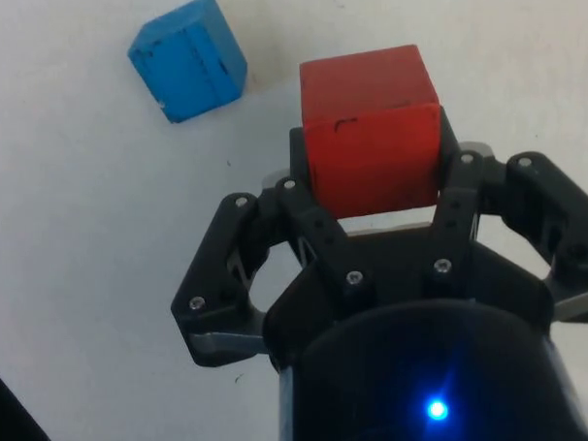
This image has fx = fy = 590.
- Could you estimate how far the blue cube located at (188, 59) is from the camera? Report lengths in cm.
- 33.8 centimeters
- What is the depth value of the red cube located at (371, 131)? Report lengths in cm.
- 18.8 centimeters
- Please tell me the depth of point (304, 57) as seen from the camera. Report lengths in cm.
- 38.9 centimeters
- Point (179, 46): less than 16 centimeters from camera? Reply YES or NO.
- NO
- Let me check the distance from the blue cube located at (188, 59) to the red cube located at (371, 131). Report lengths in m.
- 0.183 meters
